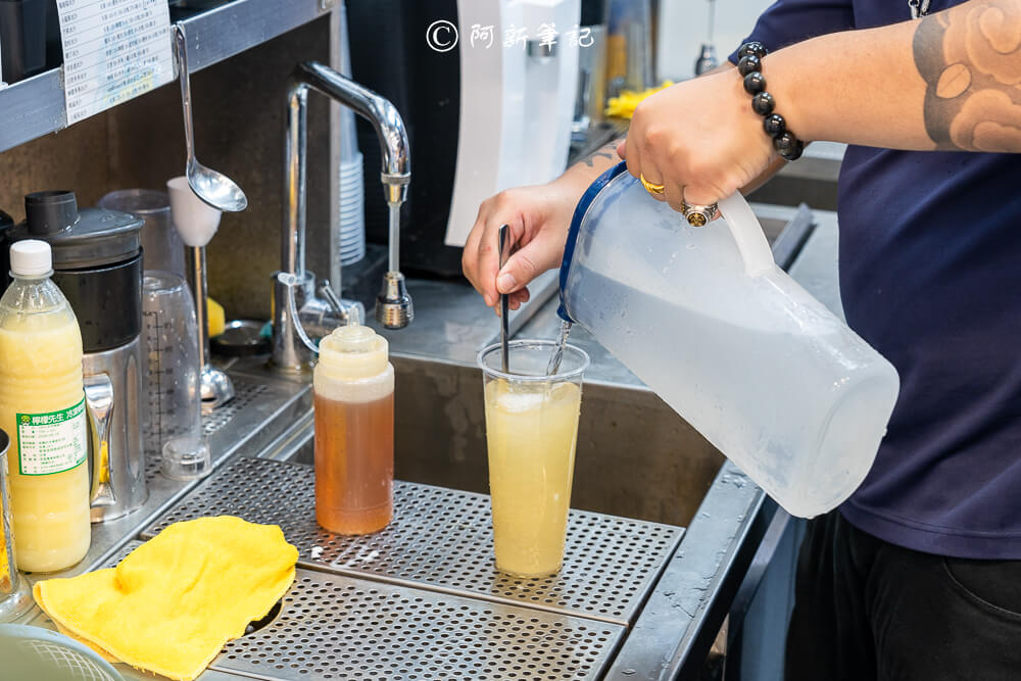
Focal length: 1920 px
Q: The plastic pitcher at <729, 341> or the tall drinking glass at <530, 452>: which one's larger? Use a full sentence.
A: If the plastic pitcher at <729, 341> and the tall drinking glass at <530, 452> were placed side by side, the bigger would be the plastic pitcher.
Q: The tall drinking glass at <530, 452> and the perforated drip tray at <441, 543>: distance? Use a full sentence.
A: Going straight from the tall drinking glass at <530, 452> to the perforated drip tray at <441, 543> covers 0.16 m.
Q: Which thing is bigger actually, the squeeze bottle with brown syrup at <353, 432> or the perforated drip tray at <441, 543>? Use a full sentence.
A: Looking at the squeeze bottle with brown syrup at <353, 432> and the perforated drip tray at <441, 543>, the one that is larger in reality is the perforated drip tray.
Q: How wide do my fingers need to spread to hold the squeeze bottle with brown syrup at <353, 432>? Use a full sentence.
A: To grasp the squeeze bottle with brown syrup at <353, 432>, the gripper must open about 0.06 m.
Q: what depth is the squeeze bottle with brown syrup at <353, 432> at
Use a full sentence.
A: Measured from the camera, the squeeze bottle with brown syrup at <353, 432> is 1.59 m away.
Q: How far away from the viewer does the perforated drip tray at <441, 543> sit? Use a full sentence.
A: The estimated depth of the perforated drip tray at <441, 543> from the camera is 1.62 m.
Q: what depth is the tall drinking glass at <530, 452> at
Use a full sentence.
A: The camera sees the tall drinking glass at <530, 452> at a depth of 1.51 m.
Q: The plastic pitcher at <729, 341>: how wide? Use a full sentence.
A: The physical width of the plastic pitcher at <729, 341> comes out to 0.12 m.
